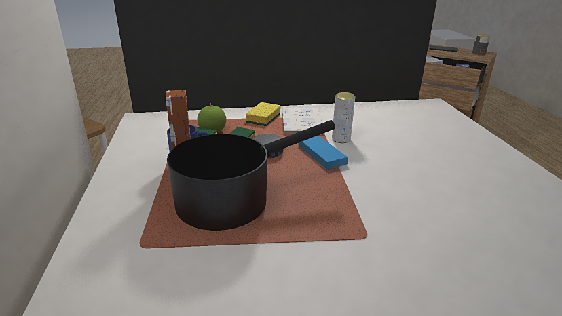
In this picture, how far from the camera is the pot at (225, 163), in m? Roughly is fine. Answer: ~0.9 m
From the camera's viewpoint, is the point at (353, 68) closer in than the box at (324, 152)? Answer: no
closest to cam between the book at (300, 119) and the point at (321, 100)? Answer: the book at (300, 119)
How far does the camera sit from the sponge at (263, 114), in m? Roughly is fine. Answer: ~1.2 m
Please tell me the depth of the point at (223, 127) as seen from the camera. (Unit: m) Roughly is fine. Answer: ~1.1 m
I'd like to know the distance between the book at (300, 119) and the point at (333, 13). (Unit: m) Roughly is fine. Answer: ~0.5 m
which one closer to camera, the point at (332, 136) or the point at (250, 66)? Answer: the point at (332, 136)
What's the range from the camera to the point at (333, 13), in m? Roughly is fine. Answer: ~1.4 m
